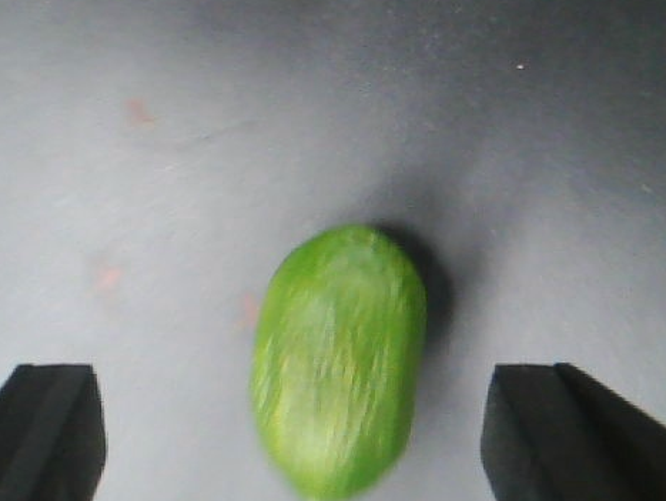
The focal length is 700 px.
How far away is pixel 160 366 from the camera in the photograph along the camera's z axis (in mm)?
245

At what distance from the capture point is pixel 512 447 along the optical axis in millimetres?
104

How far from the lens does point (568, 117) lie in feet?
0.754

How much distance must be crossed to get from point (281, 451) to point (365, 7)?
0.472 ft

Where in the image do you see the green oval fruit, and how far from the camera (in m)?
(338, 358), 0.198 m

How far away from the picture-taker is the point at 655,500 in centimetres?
8.5

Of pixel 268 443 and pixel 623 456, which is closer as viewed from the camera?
pixel 623 456

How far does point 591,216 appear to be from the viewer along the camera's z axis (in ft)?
0.757

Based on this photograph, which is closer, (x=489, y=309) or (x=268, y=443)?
(x=268, y=443)

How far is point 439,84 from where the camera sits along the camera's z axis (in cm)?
23.3

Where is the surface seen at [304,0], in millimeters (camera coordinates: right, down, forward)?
(-10, -84, 235)

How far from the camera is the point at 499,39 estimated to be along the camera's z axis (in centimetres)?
23.0

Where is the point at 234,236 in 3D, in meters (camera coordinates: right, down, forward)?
(-0.034, -0.005, 0.241)

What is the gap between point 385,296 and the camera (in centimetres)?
20.2

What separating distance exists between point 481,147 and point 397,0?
0.183 feet

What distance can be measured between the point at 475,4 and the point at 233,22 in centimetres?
8.0

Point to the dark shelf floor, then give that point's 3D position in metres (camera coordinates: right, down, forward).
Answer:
(119, 82), at (-0.075, -0.059, 0.241)

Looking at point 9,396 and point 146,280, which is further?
point 146,280

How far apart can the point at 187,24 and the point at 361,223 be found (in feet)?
0.298
